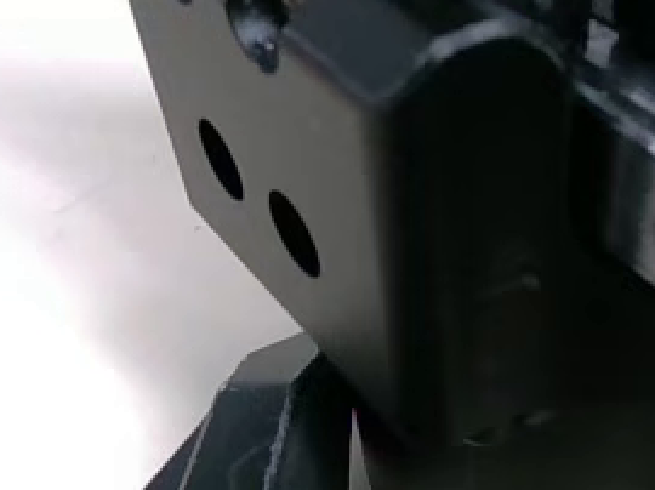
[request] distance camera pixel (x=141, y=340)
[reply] About 116 mm.
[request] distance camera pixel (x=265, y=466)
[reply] About 67 mm.
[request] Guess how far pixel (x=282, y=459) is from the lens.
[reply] About 68 mm.
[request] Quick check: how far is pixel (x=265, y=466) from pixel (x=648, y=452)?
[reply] About 29 mm.
